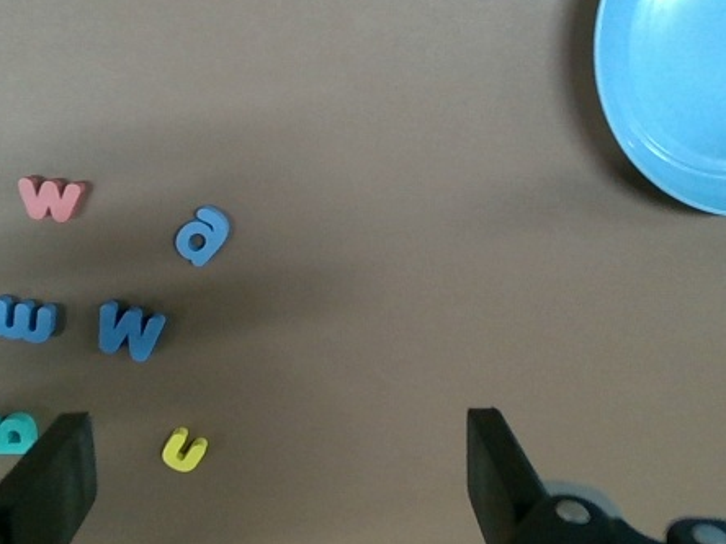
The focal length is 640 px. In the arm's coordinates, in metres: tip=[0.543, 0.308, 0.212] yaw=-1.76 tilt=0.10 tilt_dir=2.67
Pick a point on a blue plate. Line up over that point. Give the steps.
Blue plate: at (721, 2)
Where the gripper would land: (312, 213)
Offset right in the picture ≈ 0.226 m
Offset up in the picture ≈ 0.118 m
Picture right, in the arm's axes = (cos(yaw), sin(yaw)) = (cos(-1.76), sin(-1.76)) = (-0.188, -0.982)
Picture up, in the arm's axes = (-sin(yaw), cos(yaw)) = (0.982, -0.188)
Move = offset right * picture right + offset up * picture up = 0.226 * (-0.188, -0.982) + 0.118 * (0.982, -0.188) = (0.073, -0.244) m
Goal = tip + move = (0.543, 0.308) + (0.073, -0.244) = (0.616, 0.064) m
Length of the move = sqrt(0.073^2 + (-0.244)^2) = 0.255 m
Lined up already (within 0.02 m)? 0.255 >= 0.02, so no
